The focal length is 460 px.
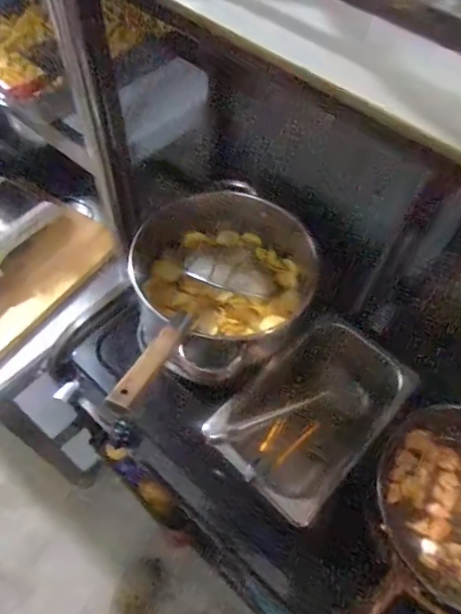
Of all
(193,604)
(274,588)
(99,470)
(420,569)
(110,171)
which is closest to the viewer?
(420,569)

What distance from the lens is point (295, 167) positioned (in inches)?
31.52

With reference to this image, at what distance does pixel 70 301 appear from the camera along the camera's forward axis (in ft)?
2.83

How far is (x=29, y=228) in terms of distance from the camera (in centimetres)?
86.5

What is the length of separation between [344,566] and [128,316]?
547mm

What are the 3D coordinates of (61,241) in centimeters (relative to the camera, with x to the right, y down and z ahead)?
(-32.8, -12.8, 88.5)

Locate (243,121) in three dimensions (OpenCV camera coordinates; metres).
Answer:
(0.022, -0.304, 0.748)

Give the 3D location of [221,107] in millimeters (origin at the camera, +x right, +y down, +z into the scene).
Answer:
(-15, -316, 724)

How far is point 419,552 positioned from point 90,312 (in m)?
0.60

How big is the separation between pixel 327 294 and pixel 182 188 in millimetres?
335

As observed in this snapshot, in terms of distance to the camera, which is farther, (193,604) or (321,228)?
(193,604)

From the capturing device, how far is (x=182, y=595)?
1.21m

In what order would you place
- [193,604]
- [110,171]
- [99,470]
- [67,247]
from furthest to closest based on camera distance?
[99,470] > [193,604] > [67,247] > [110,171]

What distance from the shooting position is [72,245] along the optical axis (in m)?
0.89

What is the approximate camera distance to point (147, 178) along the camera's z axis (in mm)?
720

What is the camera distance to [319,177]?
0.81m

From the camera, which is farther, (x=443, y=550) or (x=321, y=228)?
(x=321, y=228)

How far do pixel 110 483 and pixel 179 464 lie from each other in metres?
0.65

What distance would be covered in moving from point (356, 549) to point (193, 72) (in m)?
0.80

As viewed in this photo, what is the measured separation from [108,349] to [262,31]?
0.51 metres

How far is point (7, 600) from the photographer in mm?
1259

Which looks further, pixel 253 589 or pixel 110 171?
pixel 253 589

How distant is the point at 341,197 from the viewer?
0.81m
